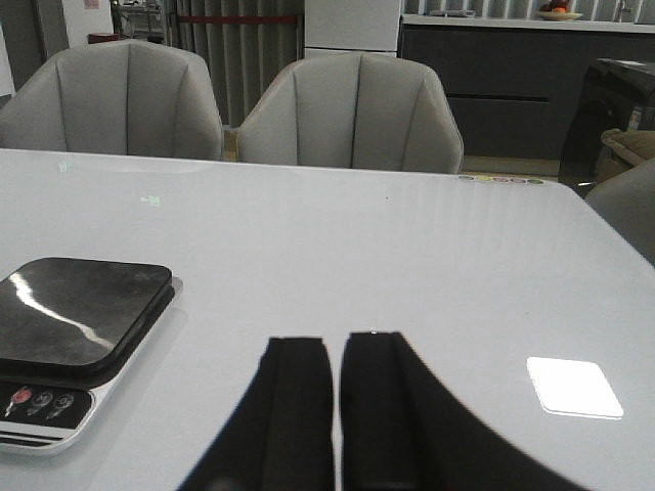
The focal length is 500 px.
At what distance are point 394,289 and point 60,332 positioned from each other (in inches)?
11.71

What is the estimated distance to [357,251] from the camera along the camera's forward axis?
0.588 metres

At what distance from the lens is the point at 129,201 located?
707mm

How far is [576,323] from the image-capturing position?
46.5cm

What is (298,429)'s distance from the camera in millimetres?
77

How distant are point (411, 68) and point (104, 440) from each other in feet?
3.225

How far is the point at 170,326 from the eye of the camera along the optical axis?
1.442ft

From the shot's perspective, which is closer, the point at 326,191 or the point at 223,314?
the point at 223,314

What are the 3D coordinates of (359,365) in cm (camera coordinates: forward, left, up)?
(10.0, -0.7, -2.6)

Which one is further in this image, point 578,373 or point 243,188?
point 243,188

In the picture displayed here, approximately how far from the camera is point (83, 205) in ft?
2.264

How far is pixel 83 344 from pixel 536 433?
12.55 inches

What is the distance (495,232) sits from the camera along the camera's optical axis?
25.42 inches

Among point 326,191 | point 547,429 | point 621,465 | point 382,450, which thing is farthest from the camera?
point 326,191

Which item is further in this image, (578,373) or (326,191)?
(326,191)

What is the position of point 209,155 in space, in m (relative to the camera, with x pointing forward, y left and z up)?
(1.080, 0.247, 0.166)

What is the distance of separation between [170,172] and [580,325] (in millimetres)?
636

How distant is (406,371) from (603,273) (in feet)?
1.793

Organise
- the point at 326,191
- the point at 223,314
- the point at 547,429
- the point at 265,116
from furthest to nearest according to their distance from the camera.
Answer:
the point at 265,116 → the point at 326,191 → the point at 223,314 → the point at 547,429

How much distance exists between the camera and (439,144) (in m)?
1.019

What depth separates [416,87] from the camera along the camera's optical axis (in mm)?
1084

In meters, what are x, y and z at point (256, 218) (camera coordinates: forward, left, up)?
(0.667, 0.090, 0.020)

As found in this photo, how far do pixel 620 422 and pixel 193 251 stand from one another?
0.433 meters
